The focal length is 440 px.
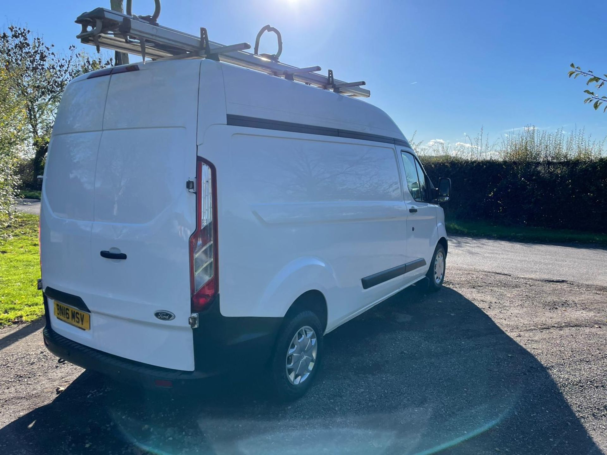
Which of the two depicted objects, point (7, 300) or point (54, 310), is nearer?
point (54, 310)

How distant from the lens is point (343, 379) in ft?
12.8

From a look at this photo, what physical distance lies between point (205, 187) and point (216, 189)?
64 millimetres

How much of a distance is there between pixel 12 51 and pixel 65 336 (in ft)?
82.0

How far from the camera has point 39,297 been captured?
587 cm

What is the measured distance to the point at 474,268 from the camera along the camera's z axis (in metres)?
8.75

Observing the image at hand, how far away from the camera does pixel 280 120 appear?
10.9ft

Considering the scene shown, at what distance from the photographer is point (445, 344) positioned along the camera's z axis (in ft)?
15.5

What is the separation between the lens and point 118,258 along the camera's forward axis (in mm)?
2898

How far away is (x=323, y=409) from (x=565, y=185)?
45.2ft

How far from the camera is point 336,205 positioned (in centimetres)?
383

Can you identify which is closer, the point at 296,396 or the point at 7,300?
the point at 296,396

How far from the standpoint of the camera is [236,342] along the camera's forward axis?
292 centimetres

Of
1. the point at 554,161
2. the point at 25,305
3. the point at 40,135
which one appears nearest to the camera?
the point at 25,305

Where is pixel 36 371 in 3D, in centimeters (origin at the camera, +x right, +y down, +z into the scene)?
(-235, 127, 391)

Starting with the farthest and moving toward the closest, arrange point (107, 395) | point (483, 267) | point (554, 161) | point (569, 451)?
point (554, 161)
point (483, 267)
point (107, 395)
point (569, 451)

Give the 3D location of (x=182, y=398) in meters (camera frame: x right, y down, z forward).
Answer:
(-0.94, 1.33, 3.45)

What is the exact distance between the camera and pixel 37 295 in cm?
591

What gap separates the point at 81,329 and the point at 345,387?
2120 mm

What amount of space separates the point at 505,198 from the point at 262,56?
1350 cm

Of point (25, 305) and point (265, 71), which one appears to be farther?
point (25, 305)

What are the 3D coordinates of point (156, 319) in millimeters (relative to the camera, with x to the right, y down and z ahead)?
(-931, 582, 2807)

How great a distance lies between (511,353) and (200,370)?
3306 mm
